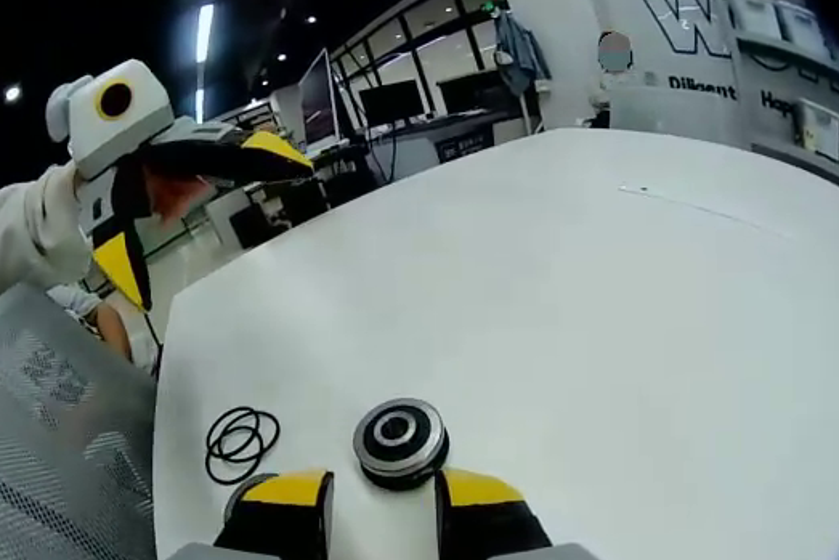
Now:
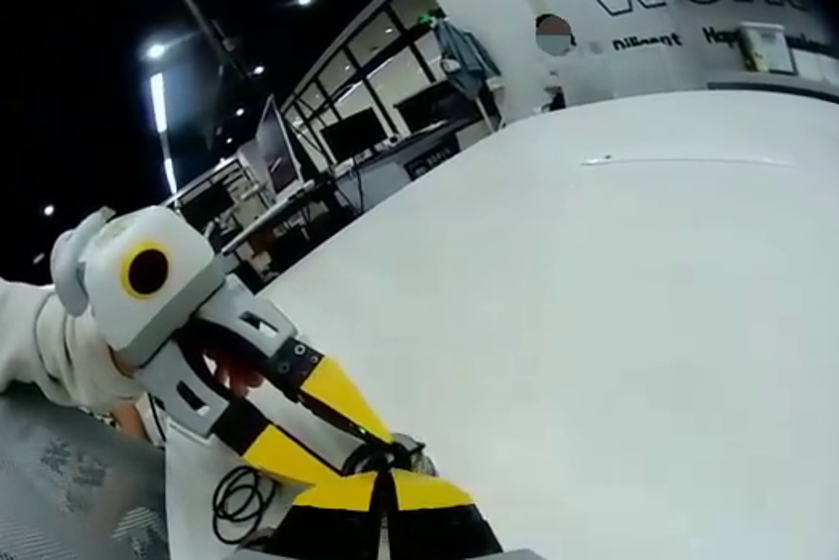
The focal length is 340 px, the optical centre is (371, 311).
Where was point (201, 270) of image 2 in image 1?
moved
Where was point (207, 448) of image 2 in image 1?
[205, 383]
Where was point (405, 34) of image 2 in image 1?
[464, 17]
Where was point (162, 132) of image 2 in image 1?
[201, 62]
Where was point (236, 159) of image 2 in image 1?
[268, 103]
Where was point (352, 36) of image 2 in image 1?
[410, 6]
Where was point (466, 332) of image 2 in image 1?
[486, 320]
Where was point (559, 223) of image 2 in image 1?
[587, 239]
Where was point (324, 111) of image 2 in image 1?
[366, 73]
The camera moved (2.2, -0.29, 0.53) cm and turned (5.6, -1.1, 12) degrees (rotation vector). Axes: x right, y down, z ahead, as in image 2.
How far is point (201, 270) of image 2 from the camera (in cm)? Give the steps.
Same point in image 1: it moved, so can't triangulate
Estimated depth ~ 16.0 cm
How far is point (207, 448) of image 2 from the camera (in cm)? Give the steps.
Same point in image 1: (205, 383)
Lens distortion: too large to triangulate
Estimated depth ~ 25.3 cm
